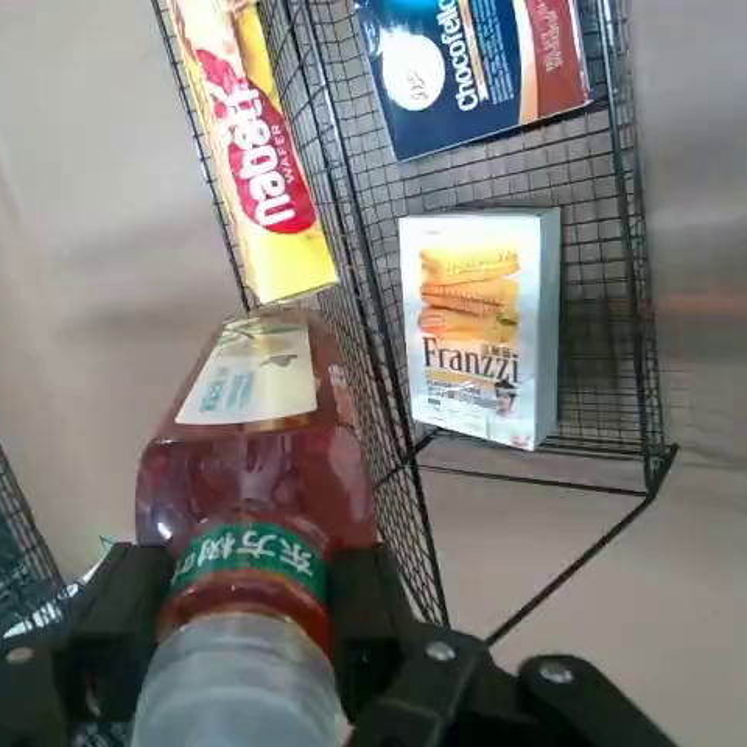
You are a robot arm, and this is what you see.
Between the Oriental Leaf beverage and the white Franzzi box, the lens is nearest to the Oriental Leaf beverage.
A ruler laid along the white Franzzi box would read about 0.158 metres.
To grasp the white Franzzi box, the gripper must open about 0.102 metres.
